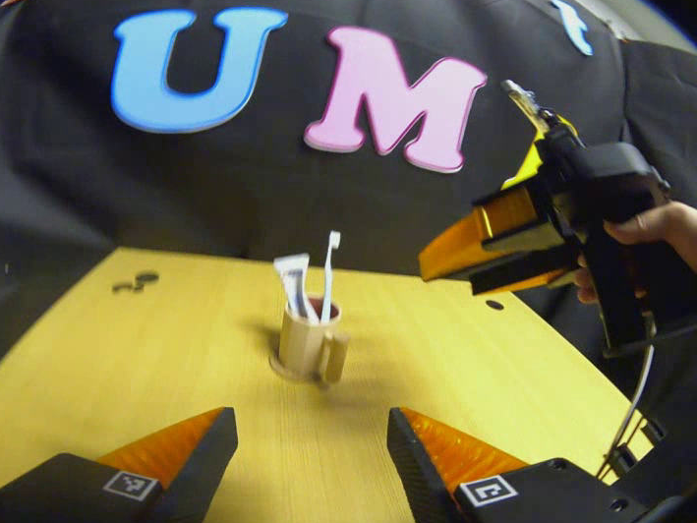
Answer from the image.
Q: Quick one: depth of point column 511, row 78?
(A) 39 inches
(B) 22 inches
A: (B)
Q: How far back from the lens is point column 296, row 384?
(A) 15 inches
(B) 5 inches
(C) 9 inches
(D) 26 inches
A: (A)
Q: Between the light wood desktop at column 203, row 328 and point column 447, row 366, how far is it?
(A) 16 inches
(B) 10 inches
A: (A)
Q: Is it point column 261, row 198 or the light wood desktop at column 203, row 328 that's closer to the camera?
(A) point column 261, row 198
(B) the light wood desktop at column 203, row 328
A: (B)
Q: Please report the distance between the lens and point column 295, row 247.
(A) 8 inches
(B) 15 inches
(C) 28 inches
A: (C)
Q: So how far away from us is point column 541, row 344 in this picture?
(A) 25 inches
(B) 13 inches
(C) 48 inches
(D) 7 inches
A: (A)
